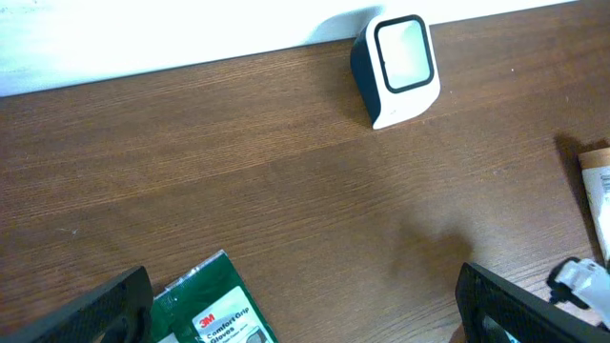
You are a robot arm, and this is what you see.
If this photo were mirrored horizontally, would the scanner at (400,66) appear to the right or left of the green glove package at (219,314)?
Left.

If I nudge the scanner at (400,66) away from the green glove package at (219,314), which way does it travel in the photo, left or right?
Right.

